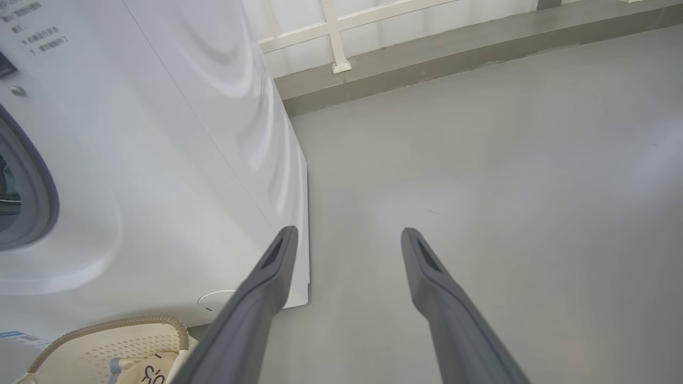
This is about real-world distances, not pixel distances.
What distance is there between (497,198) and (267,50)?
0.703 metres

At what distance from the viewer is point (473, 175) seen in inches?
21.06

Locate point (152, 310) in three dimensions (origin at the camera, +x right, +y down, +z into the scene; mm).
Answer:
(-299, 186, 404)

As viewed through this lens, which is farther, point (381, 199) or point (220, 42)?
point (381, 199)

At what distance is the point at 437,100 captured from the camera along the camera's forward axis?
2.352ft

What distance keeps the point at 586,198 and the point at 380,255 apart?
36.2 centimetres

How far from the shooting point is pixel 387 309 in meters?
0.409

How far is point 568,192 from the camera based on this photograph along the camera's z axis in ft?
1.497

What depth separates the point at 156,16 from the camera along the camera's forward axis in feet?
0.657

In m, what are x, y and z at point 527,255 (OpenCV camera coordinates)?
(0.289, 0.098, 0.407)

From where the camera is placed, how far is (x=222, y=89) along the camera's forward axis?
289mm

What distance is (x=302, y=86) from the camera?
809mm

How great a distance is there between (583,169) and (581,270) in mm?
213

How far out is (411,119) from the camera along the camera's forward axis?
0.693 m

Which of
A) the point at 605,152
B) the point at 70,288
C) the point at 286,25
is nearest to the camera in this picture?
the point at 70,288

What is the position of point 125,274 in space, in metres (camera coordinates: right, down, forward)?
(-0.273, 0.103, 0.322)

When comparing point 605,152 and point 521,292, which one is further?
point 605,152

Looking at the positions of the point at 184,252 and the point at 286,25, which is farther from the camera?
the point at 286,25

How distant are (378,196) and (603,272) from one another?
1.205ft

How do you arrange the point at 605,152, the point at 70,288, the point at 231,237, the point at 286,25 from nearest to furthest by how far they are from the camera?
the point at 231,237
the point at 70,288
the point at 605,152
the point at 286,25

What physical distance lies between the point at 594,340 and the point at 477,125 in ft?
1.520

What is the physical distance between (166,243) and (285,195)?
0.184m

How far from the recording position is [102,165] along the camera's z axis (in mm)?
207
